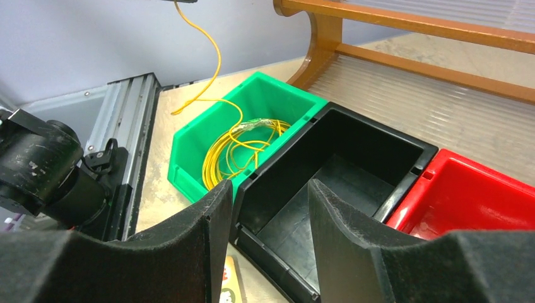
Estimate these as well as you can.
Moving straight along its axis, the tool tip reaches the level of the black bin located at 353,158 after 12.1 centimeters.
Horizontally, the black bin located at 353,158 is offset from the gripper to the right.
